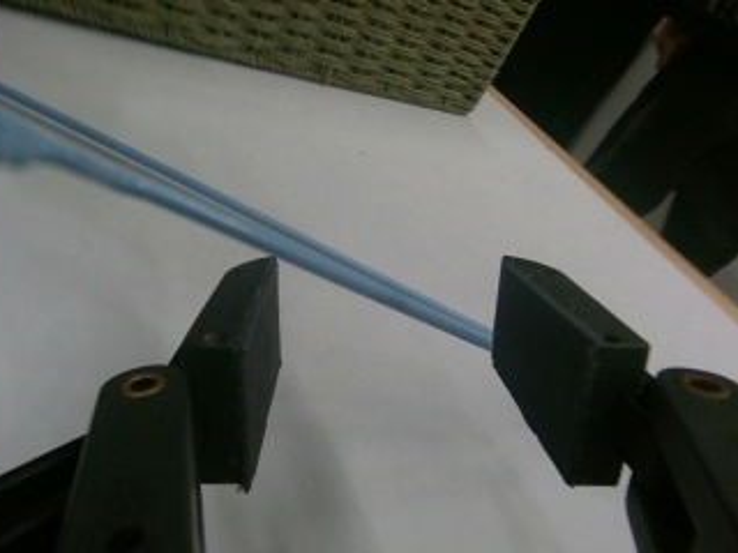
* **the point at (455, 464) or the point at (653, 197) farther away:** The point at (653, 197)
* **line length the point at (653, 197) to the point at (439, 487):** 125.8 cm
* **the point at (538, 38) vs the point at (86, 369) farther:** The point at (538, 38)
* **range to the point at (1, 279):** 12.8 cm
